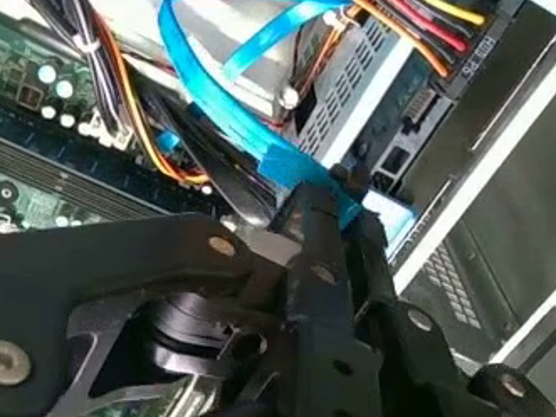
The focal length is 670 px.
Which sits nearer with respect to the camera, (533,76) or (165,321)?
(165,321)

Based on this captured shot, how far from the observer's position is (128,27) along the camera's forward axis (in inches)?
12.99

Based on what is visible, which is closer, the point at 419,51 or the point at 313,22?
the point at 419,51

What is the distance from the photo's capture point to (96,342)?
0.095 m

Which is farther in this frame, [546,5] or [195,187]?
[195,187]

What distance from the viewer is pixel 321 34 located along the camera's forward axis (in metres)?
0.262

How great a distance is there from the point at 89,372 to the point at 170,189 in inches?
9.67

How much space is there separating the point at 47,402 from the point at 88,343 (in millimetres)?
27

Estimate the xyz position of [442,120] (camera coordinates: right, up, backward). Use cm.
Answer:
(4.6, 2.5, -19.1)

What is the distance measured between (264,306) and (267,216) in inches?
6.75

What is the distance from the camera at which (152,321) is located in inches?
4.17

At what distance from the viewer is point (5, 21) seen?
31.5 centimetres

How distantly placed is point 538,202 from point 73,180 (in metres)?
0.212

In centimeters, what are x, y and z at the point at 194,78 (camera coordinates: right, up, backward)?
(-2.0, 3.1, -16.5)

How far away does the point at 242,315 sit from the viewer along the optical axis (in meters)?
0.108

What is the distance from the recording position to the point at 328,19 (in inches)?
10.09

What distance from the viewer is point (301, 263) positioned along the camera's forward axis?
0.123 m

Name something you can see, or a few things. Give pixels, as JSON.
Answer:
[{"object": "blue wire", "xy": [234, 63]}]
